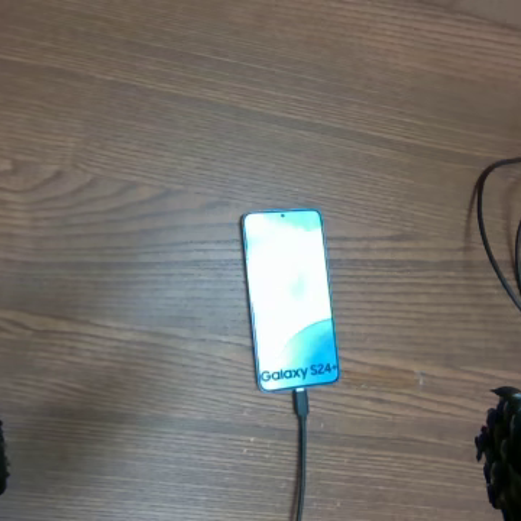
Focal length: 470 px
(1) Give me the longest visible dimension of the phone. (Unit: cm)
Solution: 15.7 centimeters
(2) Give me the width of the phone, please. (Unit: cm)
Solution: 7.5 centimeters
